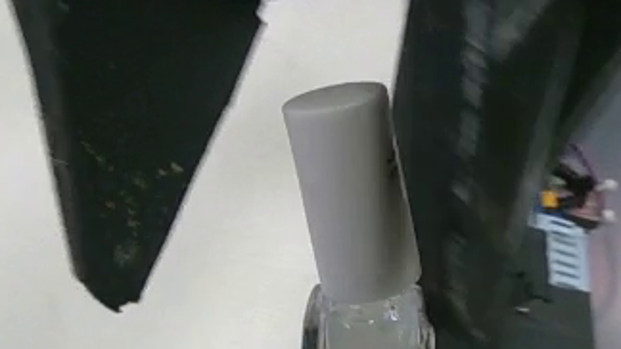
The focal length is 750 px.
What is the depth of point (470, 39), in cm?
9.3
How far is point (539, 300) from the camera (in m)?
0.53
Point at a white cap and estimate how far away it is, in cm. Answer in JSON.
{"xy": [340, 125], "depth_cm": 11.8}
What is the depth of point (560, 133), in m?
0.12
